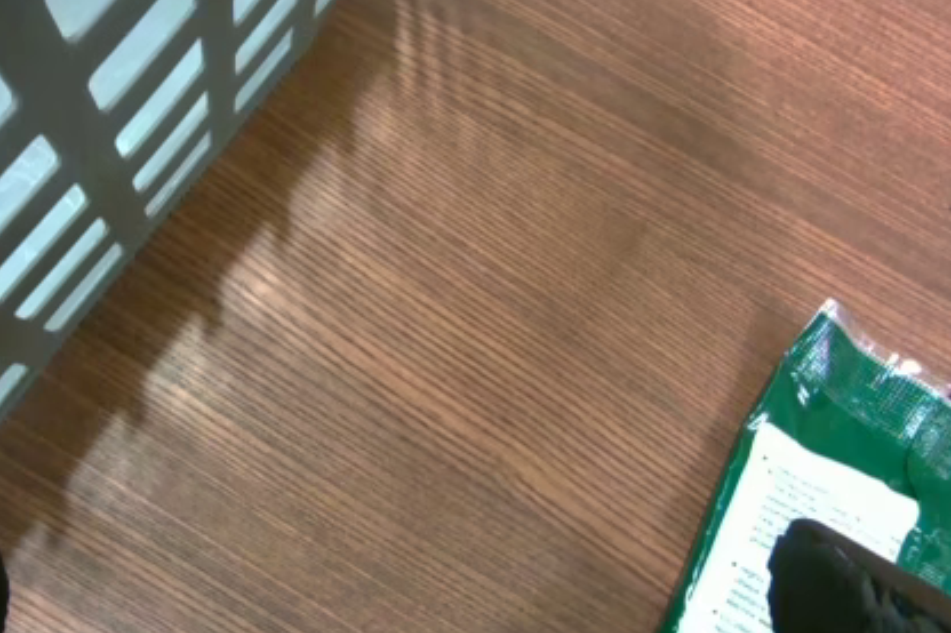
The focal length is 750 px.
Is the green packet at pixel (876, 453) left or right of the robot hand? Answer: right
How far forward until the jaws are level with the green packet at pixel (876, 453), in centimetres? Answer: 11.8cm
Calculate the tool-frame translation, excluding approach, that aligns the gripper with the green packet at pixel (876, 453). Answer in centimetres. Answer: right by 15.2cm, down by 7.3cm
